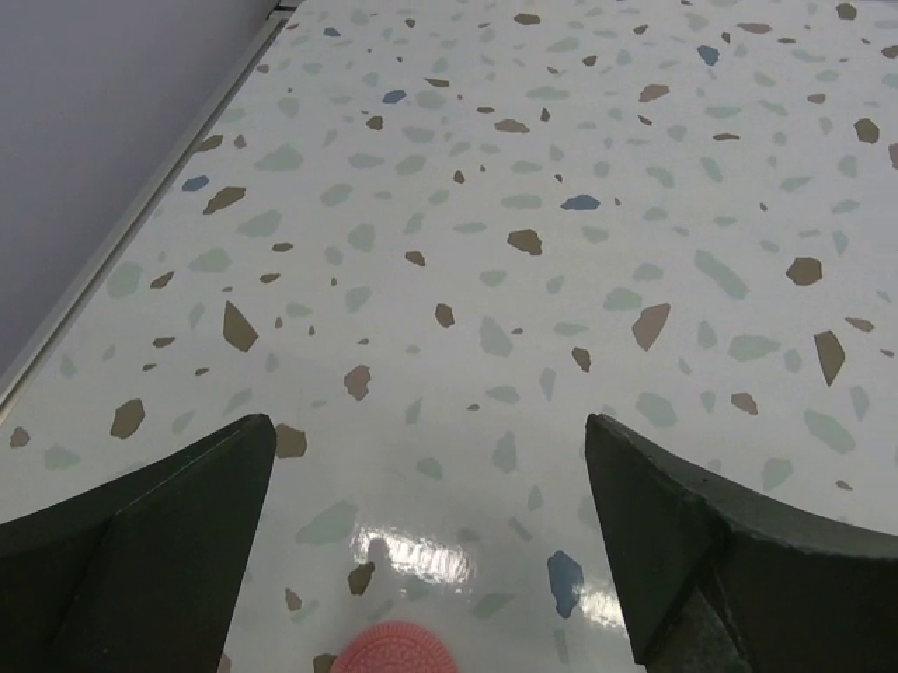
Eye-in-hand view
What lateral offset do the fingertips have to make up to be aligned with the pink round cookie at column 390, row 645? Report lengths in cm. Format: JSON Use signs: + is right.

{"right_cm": -1.5}

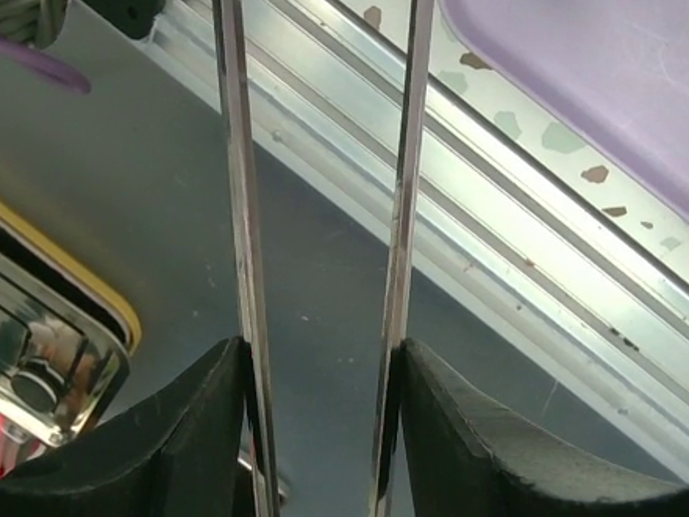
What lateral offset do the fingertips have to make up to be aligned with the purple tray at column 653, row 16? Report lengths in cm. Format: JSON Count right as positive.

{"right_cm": 12.1}

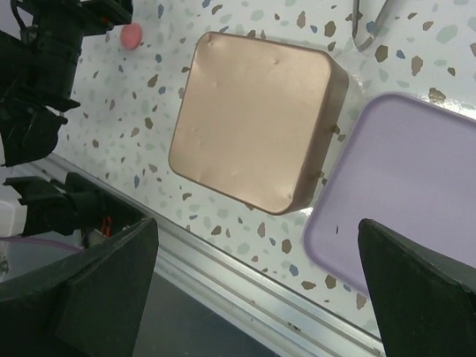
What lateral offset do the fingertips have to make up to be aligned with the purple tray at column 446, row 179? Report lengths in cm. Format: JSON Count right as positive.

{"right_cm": 19.6}

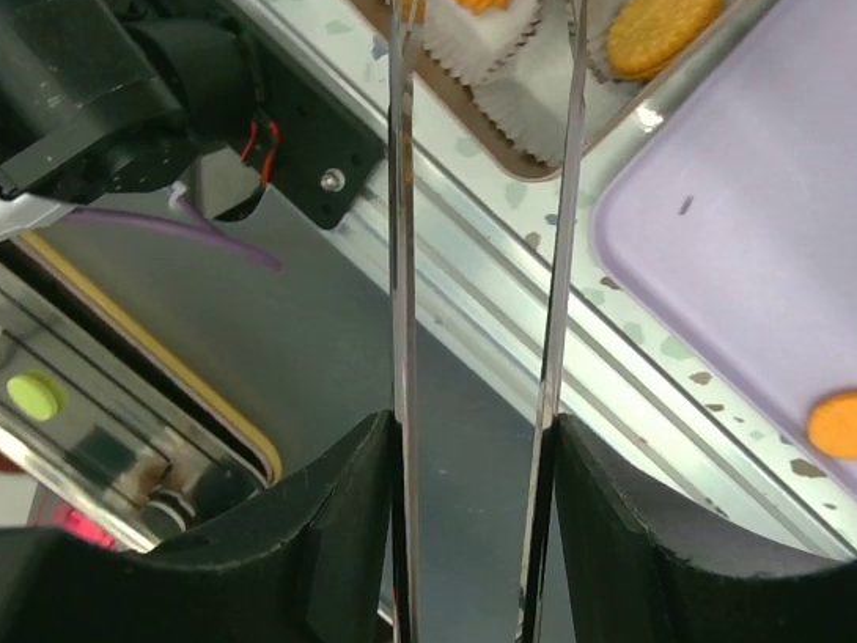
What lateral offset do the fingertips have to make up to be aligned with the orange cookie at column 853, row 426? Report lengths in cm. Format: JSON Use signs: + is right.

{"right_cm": 19.2}

